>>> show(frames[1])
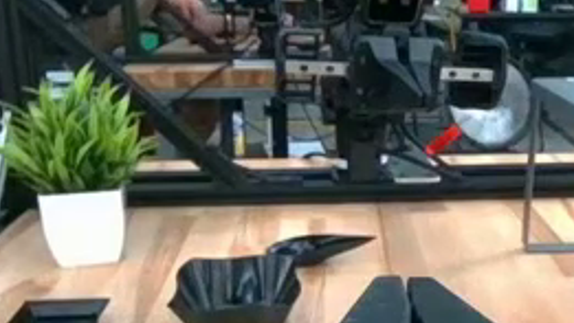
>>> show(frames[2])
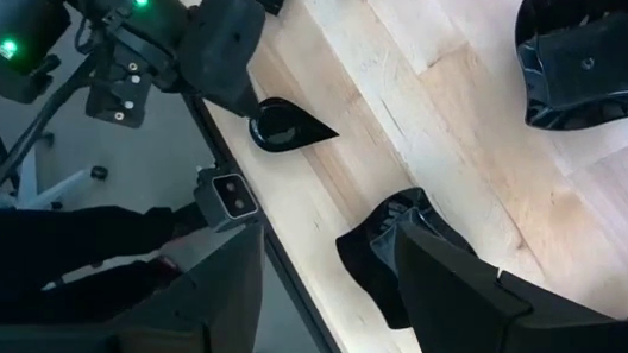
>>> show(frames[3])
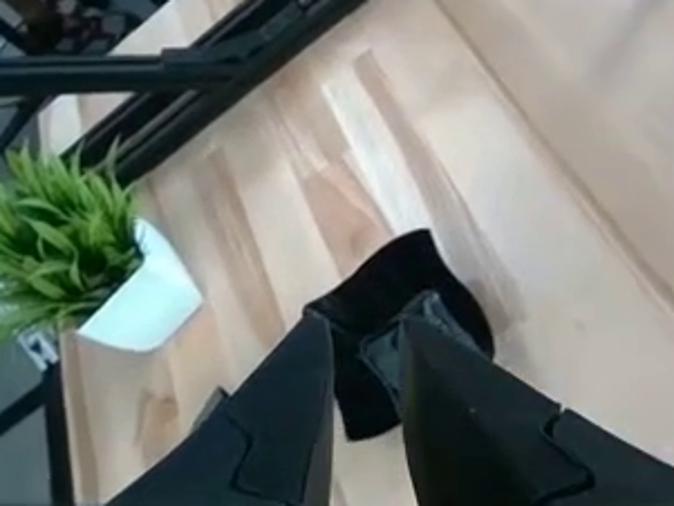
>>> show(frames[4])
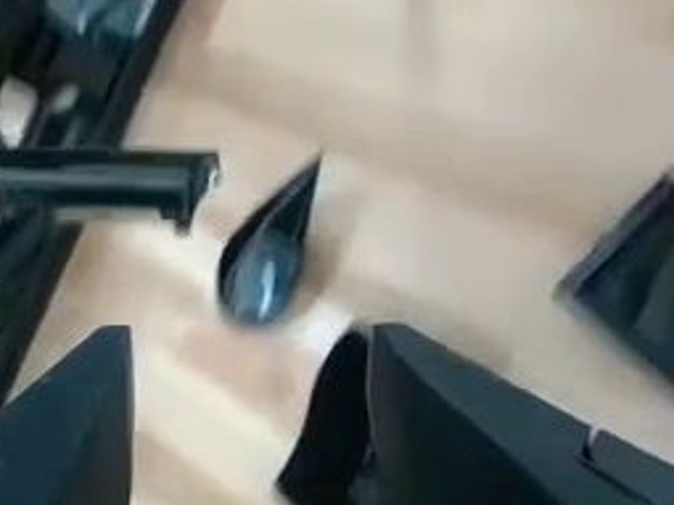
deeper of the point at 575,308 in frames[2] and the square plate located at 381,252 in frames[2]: square plate located at 381,252 in frames[2]
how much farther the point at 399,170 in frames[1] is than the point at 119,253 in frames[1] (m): 0.15
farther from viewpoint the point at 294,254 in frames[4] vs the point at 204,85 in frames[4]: point at 204,85 in frames[4]
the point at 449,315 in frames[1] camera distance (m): 0.09
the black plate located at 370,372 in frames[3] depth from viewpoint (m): 0.38
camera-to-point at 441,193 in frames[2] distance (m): 0.31
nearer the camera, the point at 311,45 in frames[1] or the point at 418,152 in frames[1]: point at 311,45 in frames[1]
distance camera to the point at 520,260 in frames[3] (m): 0.38
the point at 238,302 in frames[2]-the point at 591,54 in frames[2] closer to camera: point at 238,302 in frames[2]
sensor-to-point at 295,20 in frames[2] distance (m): 0.35
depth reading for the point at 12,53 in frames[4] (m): 0.45
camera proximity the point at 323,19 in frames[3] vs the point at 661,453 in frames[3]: point at 661,453 in frames[3]
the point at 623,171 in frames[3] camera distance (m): 0.37
